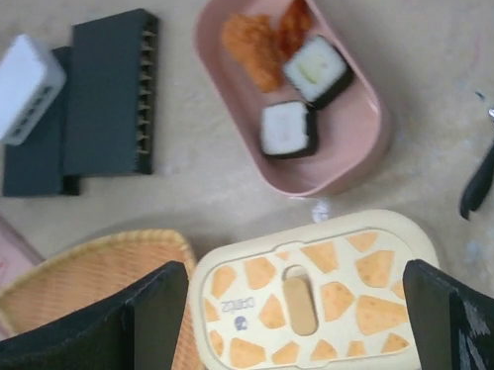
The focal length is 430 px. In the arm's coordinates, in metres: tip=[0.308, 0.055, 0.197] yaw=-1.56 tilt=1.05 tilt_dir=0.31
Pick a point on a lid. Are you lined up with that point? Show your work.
Lid: pixel (300, 317)
Spot straight below the gripper: (395, 274)
Gap right in the image ≈ -0.065 m
Gap up in the image ≈ -0.027 m
Image right, in the arm's axes = (cos(yaw), sin(yaw)) = (cos(-1.56), sin(-1.56)) = (0.011, -1.000)
Image up, in the arm's axes = (-sin(yaw), cos(yaw)) = (1.000, 0.011)
Move = gap right × image right + gap up × image up = -0.065 × (0.011, -1.000) + (-0.027) × (1.000, 0.011) = (-0.028, 0.065) m
New position = tip + move = (0.308, 0.055) + (-0.028, 0.065) = (0.280, 0.120) m
Length of the move = √((-0.028)² + 0.065²) = 0.071 m
Lined up (within 0.02 m)? 0.071 ≥ 0.02, so no
